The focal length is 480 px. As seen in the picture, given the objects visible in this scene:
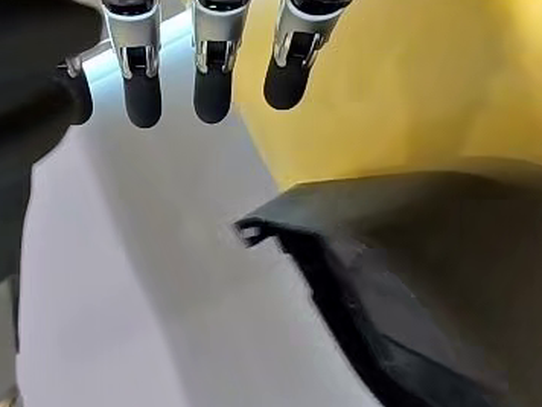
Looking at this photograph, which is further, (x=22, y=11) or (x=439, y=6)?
(x=439, y=6)

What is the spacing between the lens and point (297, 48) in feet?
0.464

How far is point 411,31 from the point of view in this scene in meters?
0.167

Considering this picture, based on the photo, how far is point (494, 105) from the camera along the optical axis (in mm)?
148

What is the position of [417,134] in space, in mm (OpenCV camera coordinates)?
(53, -25, 187)

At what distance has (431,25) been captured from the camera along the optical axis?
0.157 m

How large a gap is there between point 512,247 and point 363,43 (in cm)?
9.6

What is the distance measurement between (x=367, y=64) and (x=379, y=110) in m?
0.019

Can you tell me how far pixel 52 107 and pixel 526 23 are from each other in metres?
0.116

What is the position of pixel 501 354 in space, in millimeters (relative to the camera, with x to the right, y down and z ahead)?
(56, 37, 130)

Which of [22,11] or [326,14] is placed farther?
[326,14]

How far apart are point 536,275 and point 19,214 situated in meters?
0.125

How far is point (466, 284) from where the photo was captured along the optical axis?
0.140m

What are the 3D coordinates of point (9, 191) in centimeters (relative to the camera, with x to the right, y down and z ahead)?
(-3.3, -0.2, 5.7)

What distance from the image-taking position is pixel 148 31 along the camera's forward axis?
0.142 m

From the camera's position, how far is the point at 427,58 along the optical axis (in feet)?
0.541

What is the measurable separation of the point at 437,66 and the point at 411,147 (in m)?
0.038

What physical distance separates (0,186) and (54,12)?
0.022 m

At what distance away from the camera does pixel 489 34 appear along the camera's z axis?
139 millimetres

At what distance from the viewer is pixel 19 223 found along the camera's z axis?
2.47 inches
